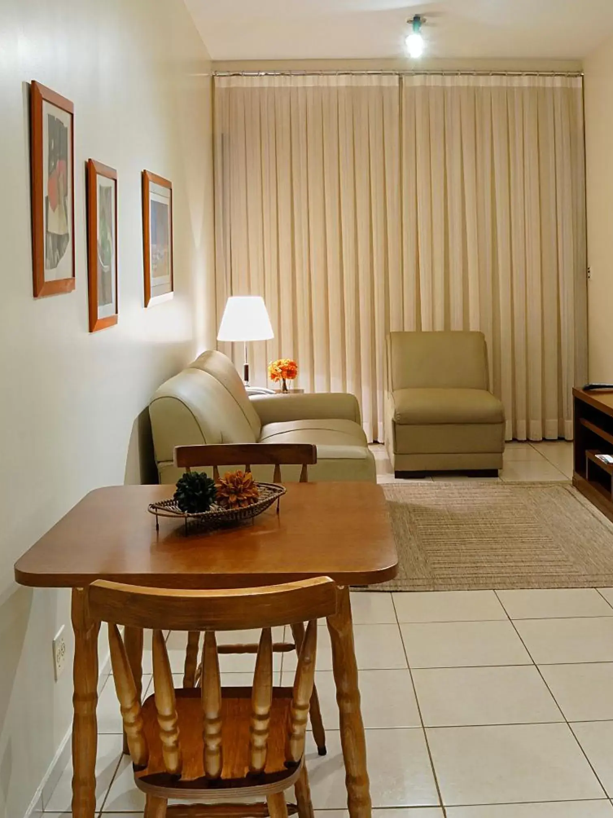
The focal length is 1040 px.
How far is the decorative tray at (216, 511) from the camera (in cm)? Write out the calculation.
Edge pixels: (149, 513), (285, 489)
Physical size: about 34.2 cm
Size in the image = sqrt((285 - 149)^2 + (513 - 489)^2) = 138 px
Distance from the camera = focal length * physical size / size in the image = 1040 * 34.2 / 138 = 257.7 cm
